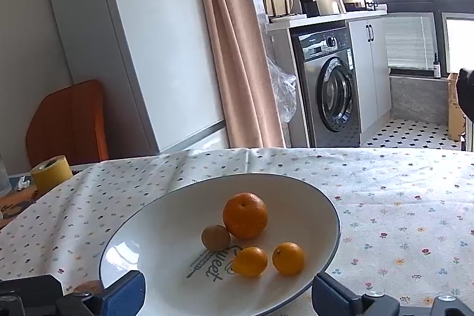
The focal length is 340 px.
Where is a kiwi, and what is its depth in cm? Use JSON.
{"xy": [215, 237], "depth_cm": 30.3}
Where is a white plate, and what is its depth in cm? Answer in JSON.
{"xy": [145, 259], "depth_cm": 30.7}
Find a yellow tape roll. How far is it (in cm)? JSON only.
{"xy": [51, 172], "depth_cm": 57.0}
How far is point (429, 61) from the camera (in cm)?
215.8
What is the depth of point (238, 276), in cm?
27.4
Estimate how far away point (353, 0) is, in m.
2.155
